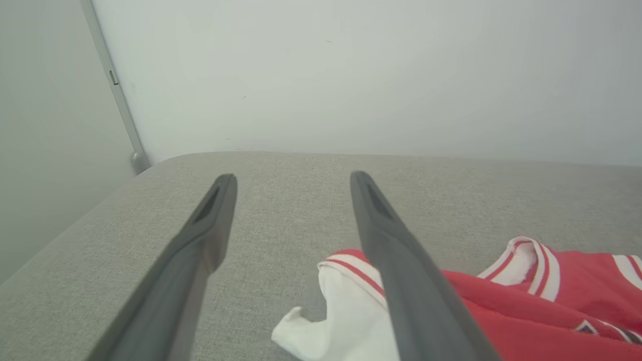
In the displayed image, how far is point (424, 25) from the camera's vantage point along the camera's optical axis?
1.775 ft

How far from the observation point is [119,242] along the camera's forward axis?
0.32m

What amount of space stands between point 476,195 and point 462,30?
0.36 metres

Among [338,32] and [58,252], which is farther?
[338,32]

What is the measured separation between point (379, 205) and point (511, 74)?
24.85 inches

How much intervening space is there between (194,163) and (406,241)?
1.571ft

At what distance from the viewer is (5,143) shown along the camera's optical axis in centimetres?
47.4

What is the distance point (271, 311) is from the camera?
0.773ft

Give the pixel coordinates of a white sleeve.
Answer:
(343, 322)

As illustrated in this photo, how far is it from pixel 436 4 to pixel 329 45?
21.3 centimetres

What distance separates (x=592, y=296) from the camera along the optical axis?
0.692 ft

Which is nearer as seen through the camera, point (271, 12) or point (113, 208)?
point (113, 208)

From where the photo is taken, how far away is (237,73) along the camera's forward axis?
2.123ft

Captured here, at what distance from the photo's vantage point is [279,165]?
1.502ft

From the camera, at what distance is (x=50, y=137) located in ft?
1.83

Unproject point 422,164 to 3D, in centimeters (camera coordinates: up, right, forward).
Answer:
(2.6, 15.4, 44.8)

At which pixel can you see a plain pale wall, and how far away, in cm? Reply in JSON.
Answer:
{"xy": [343, 46], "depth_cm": 58.3}

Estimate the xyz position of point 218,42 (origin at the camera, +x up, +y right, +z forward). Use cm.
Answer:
(31.1, -23.2, 61.6)

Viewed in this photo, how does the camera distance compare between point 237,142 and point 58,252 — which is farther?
point 237,142
